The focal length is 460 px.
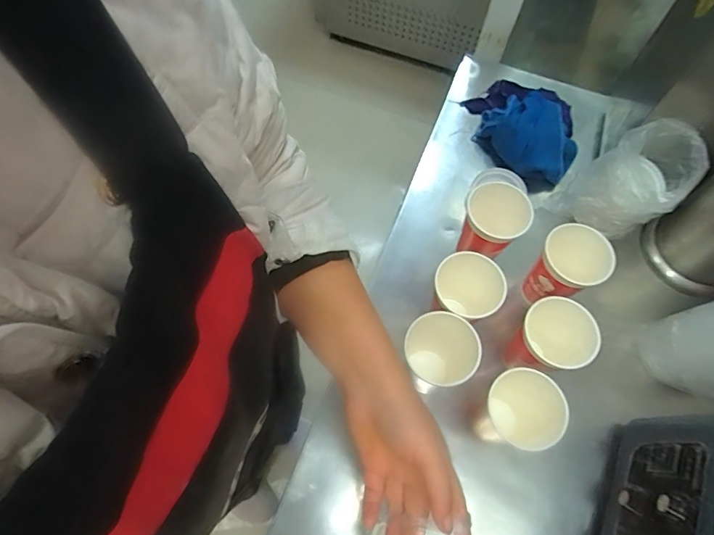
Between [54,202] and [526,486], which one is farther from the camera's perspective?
[526,486]

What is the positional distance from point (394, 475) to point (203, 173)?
29.3 centimetres

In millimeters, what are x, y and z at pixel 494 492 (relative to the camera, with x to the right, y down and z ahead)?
(171, 279, 574)

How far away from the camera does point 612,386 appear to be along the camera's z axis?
0.695 metres

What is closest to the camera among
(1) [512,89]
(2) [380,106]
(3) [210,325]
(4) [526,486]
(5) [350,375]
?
(3) [210,325]

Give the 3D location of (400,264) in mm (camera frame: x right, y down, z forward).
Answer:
(65, -4, 700)

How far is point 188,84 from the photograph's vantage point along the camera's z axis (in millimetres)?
182

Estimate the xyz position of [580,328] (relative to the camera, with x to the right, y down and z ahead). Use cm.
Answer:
(27.3, 7.4, 56.5)

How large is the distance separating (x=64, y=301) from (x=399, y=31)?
1.906 m

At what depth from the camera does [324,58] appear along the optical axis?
1985 mm

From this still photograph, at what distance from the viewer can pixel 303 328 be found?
1.228ft

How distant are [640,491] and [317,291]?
0.426 m

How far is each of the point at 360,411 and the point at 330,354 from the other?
49 mm

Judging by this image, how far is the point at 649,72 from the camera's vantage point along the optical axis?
876 millimetres

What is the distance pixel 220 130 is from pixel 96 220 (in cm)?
6.4

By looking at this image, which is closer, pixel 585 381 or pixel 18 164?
pixel 18 164

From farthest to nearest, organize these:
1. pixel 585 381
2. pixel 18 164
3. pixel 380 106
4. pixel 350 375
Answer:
pixel 380 106 > pixel 585 381 > pixel 350 375 > pixel 18 164

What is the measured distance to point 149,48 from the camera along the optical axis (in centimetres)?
16.6

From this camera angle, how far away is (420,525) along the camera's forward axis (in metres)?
0.368

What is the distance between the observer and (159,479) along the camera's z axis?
19.8 cm

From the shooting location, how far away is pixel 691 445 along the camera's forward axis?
0.471m

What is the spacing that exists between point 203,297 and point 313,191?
0.166 metres

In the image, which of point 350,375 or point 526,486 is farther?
point 526,486
